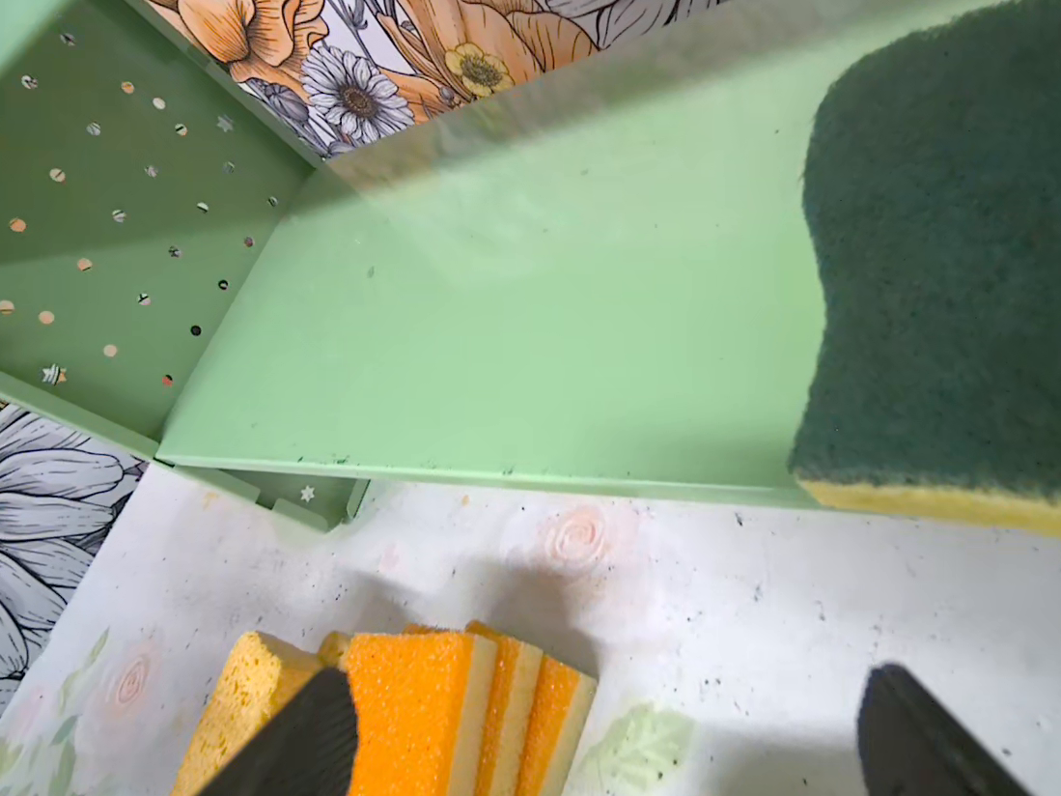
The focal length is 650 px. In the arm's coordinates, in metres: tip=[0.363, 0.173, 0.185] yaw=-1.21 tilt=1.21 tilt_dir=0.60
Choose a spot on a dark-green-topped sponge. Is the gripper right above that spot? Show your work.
Dark-green-topped sponge: pixel (1027, 352)
Going straight down, the gripper lands at: (736, 749)
Offset right in the picture ≈ 0.071 m
Offset up in the picture ≈ 0.048 m
Picture right, in the arm's axes = (cos(yaw), sin(yaw)) = (cos(-1.21), sin(-1.21)) = (0.353, -0.936)
Picture up, in the arm's axes = (-sin(yaw), cos(yaw)) = (0.936, 0.353)
Move = offset right * picture right + offset up * picture up = 0.071 * (0.353, -0.936) + 0.048 * (0.936, 0.353) = (0.070, -0.050) m
Target = tip + move = (0.363, 0.173) + (0.070, -0.050) = (0.433, 0.123) m
Distance to move = sqrt(0.070^2 + (-0.050)^2) = 0.086 m
Lined up (within 0.02 m)? 0.086 >= 0.02, so no
